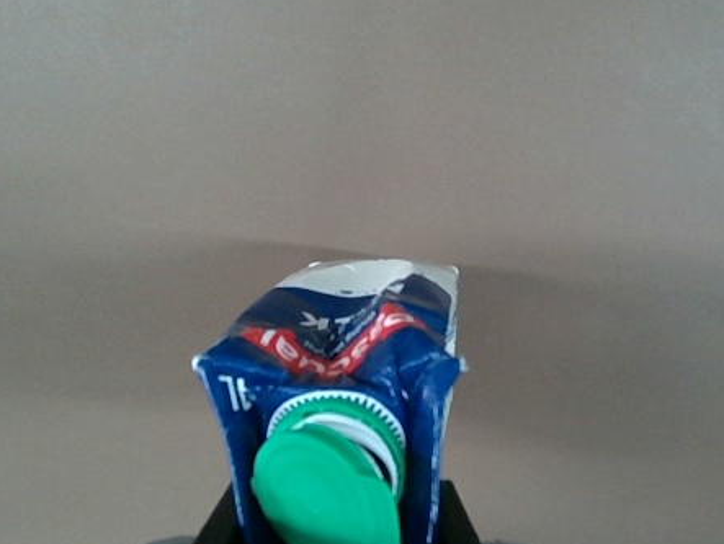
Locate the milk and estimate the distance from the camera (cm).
342,412, 12.5 cm
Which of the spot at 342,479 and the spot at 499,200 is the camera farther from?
The spot at 499,200
